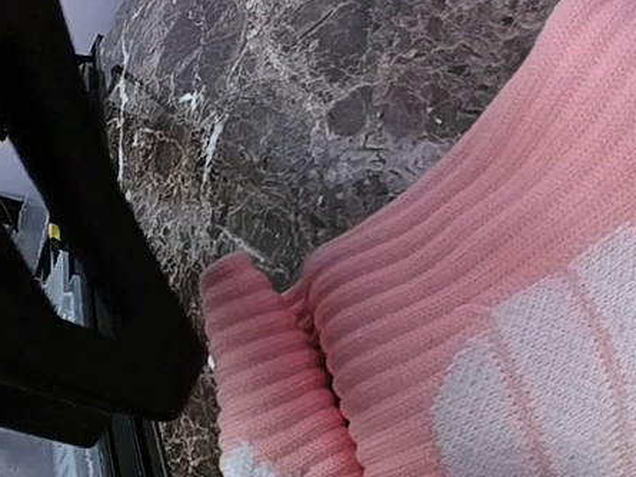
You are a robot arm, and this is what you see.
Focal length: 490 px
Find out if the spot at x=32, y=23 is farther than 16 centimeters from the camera Nope.
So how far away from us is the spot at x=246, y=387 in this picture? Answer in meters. 0.096 meters.
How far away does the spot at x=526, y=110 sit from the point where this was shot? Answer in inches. 3.0 inches.
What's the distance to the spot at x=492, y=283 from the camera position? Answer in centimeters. 7.7 centimeters.
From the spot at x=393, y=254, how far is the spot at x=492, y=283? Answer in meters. 0.022 meters.
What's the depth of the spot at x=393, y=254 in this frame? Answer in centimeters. 9.2 centimeters.
